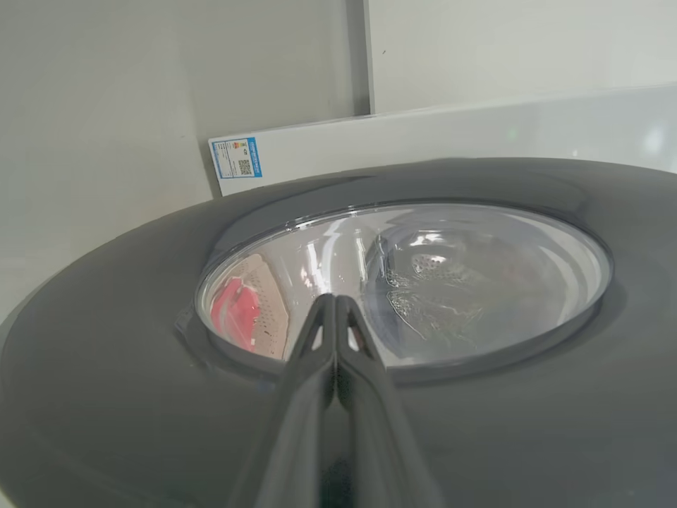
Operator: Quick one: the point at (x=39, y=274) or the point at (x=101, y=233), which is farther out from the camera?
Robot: point at (x=101, y=233)
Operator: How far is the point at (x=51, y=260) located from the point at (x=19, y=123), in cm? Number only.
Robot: 16.4
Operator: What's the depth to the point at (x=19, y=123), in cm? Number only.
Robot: 39.2
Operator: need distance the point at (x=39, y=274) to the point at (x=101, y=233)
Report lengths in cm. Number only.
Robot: 9.2
